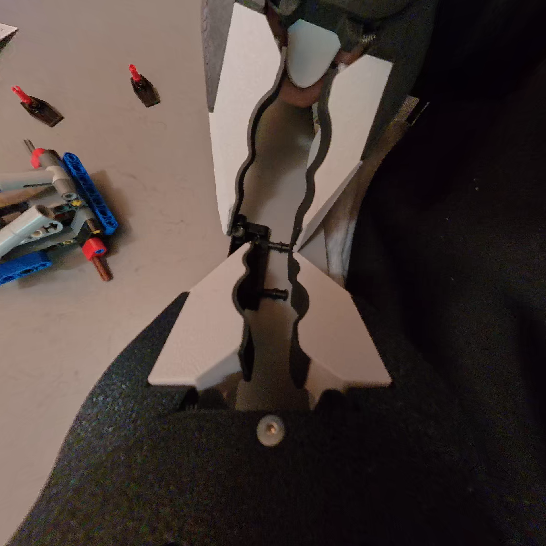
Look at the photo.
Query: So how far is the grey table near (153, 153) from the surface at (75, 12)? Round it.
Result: 16 centimetres
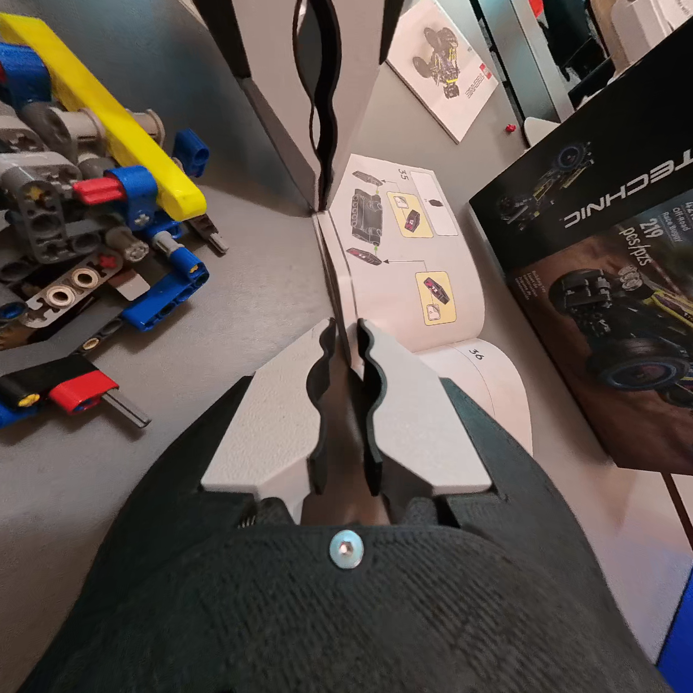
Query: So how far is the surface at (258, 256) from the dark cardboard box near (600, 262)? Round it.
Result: 21 centimetres
